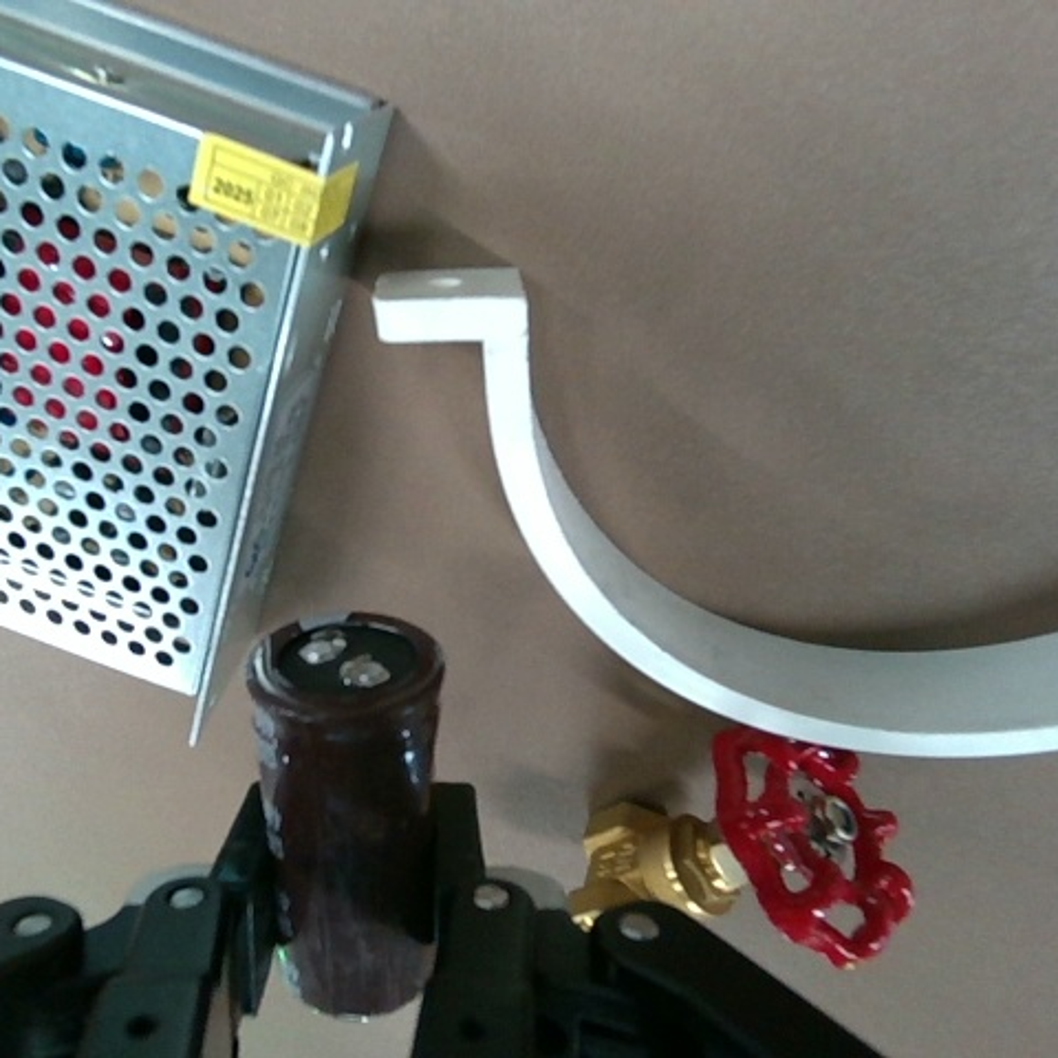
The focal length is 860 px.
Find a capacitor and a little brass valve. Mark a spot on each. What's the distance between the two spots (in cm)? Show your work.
Capacitor: at (344, 805), depth ≈ 12.0 cm
Little brass valve: at (763, 840), depth ≈ 16.5 cm
Gap across the image ≈ 8.1 cm
Depth gap = 16.5 − 12.0 = 4.5 cm
Total distance = √(gap across the image² + depth gap²) = √(8.1² + 4.5²) = 9.3 cm
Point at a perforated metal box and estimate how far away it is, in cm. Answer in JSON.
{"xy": [12, 331], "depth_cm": 14.1}
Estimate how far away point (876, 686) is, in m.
0.174
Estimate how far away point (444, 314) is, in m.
0.138
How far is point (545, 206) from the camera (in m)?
0.149
